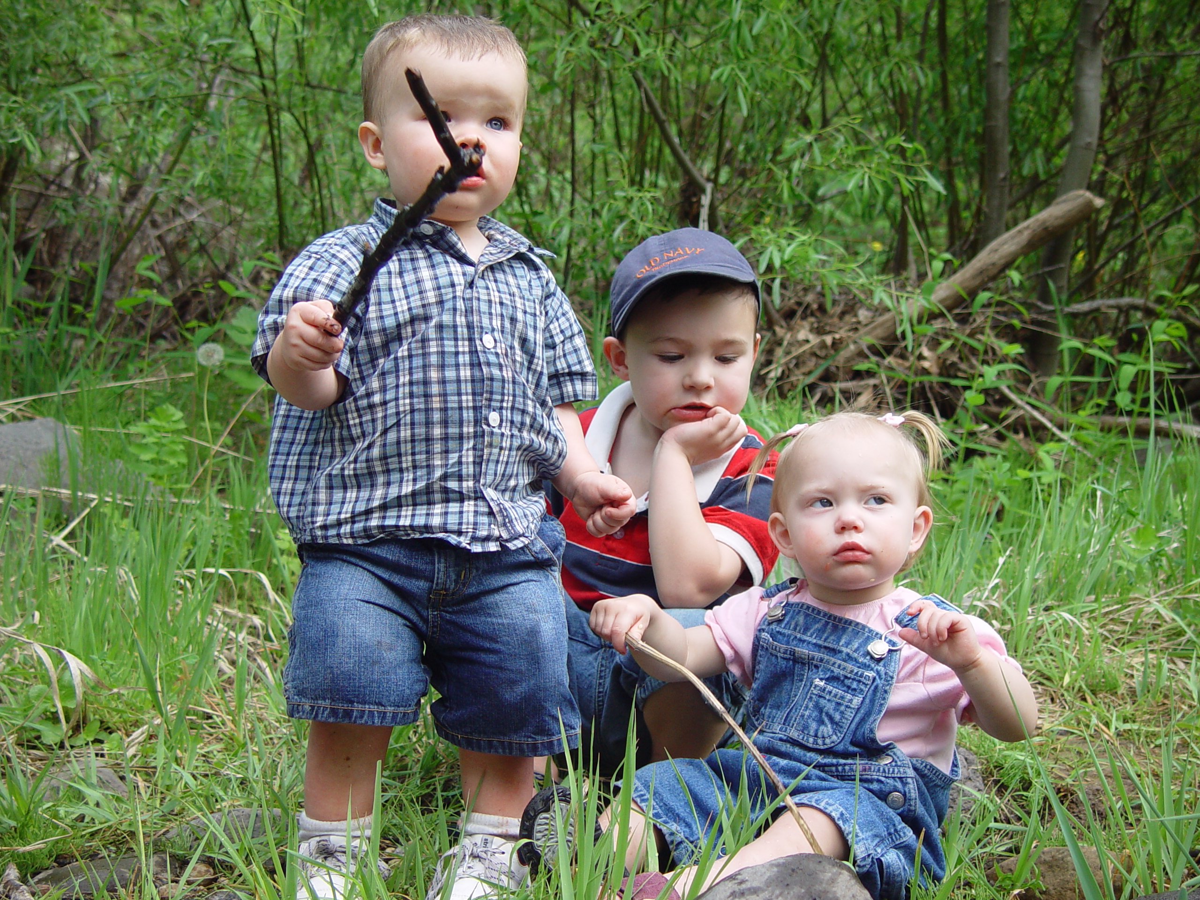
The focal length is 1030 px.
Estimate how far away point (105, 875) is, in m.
1.572
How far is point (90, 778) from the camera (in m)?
1.821
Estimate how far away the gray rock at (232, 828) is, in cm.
168.2
